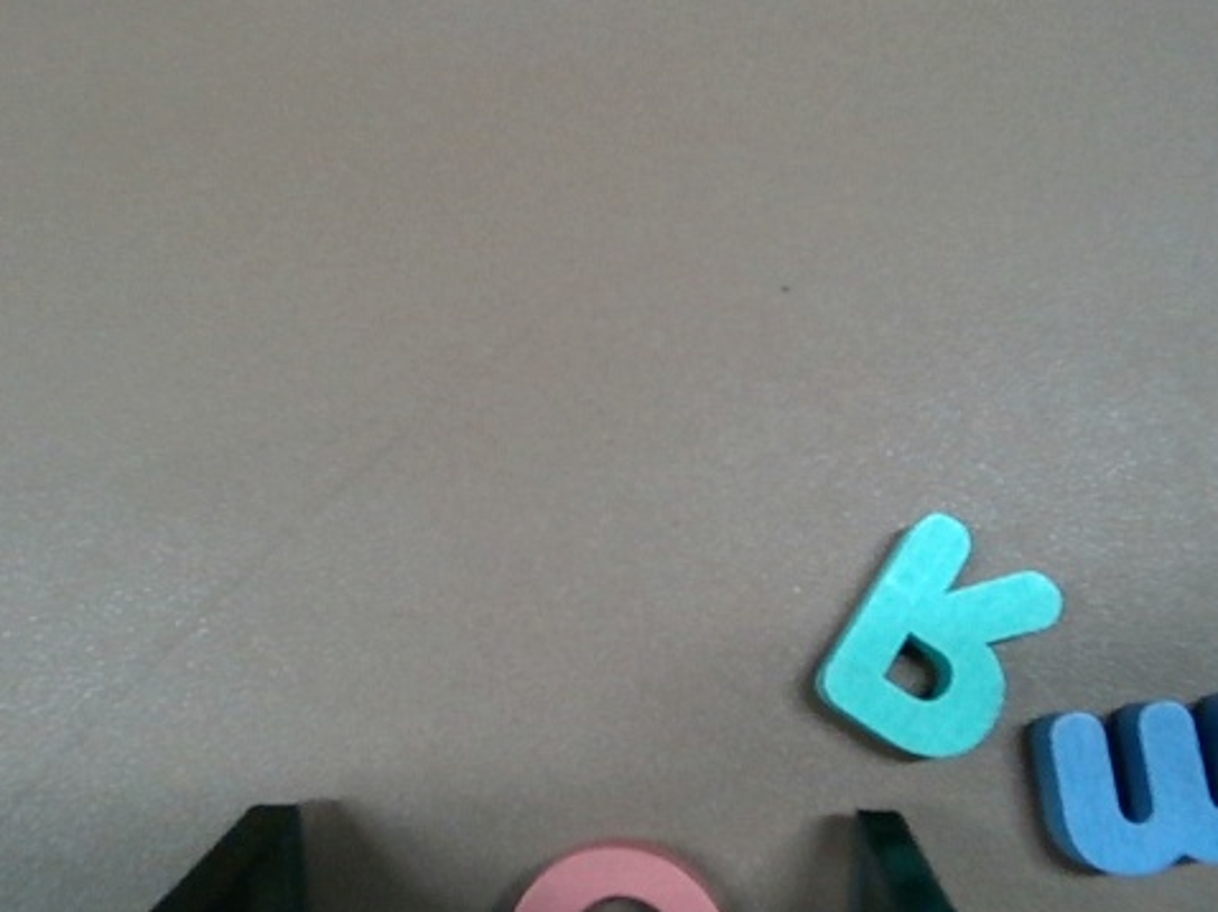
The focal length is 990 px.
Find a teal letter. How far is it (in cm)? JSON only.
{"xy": [933, 640], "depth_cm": 14.8}
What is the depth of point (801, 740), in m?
0.15
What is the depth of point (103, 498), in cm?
15.8
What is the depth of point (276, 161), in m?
0.17
